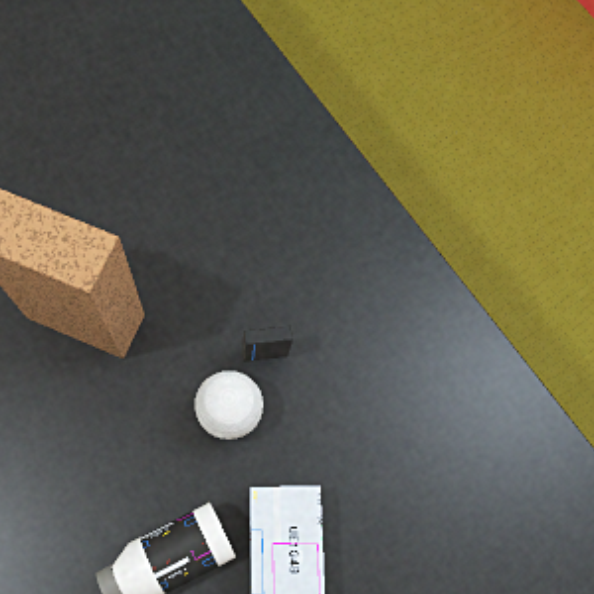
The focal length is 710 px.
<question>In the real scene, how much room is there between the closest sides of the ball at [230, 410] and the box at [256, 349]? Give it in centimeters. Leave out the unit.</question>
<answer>2</answer>
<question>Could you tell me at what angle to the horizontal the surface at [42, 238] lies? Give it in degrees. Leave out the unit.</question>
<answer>0</answer>
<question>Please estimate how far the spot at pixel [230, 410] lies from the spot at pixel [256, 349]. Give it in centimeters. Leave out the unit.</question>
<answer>6</answer>
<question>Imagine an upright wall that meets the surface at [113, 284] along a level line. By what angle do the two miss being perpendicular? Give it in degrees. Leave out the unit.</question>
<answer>90</answer>
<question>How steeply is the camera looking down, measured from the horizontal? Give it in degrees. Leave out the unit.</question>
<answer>69</answer>
